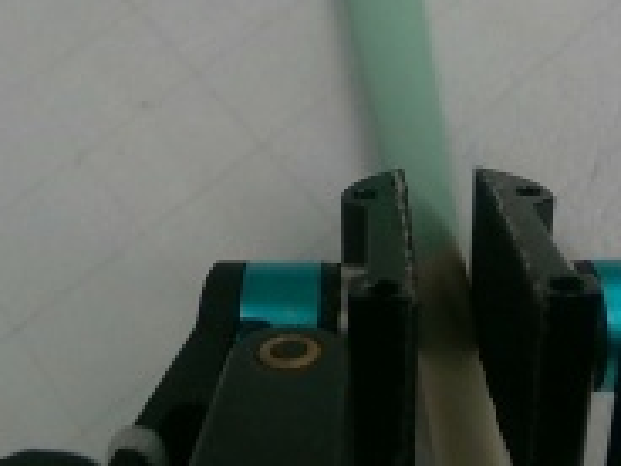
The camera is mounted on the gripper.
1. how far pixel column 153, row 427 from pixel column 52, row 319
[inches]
about 2.1 in
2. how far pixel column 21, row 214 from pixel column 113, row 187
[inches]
about 0.6 in
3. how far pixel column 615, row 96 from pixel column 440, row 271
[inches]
about 2.0 in
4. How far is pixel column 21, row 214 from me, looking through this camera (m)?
about 0.122 m
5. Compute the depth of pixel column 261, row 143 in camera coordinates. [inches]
about 4.8 in
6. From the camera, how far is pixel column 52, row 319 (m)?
about 0.115 m
